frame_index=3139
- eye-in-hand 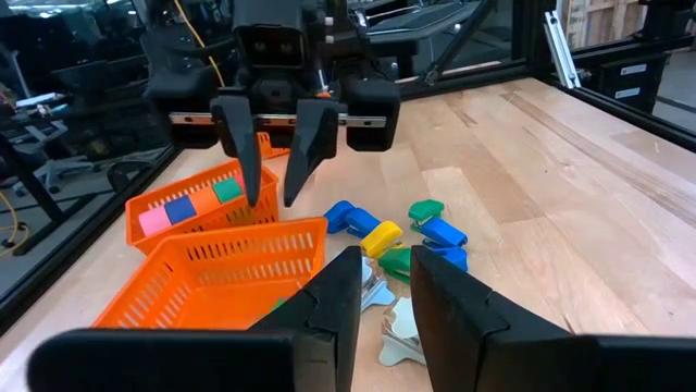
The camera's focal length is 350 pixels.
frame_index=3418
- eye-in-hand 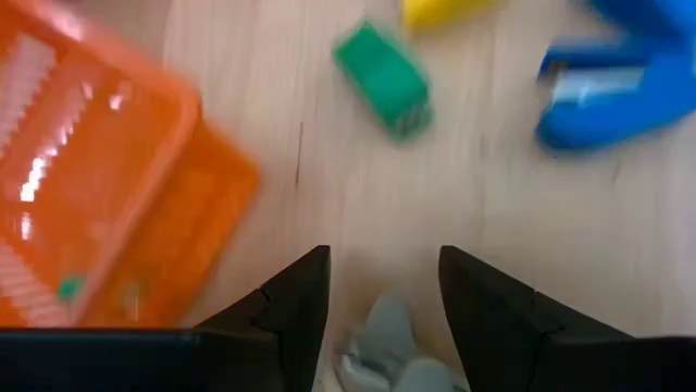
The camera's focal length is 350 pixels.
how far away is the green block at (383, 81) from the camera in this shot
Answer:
11.4 centimetres.
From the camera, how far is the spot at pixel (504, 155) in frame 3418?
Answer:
11.6 centimetres.
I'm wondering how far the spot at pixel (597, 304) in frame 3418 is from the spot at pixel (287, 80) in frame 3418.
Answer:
13.2 centimetres.
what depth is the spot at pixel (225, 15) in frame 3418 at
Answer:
15.5 centimetres.
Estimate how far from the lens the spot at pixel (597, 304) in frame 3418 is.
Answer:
10.3 centimetres.
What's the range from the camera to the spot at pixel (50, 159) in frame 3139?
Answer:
326.0 centimetres.
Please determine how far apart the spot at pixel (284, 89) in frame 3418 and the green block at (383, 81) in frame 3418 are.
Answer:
4.7 centimetres.
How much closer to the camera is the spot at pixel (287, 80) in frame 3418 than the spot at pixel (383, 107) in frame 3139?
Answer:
13.2 centimetres.
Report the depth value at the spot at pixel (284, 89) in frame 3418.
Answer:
14.1 centimetres.
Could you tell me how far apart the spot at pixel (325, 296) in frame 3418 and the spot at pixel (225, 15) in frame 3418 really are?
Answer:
13.3 centimetres.
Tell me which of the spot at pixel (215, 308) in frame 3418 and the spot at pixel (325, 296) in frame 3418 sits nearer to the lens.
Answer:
The spot at pixel (325, 296) in frame 3418.
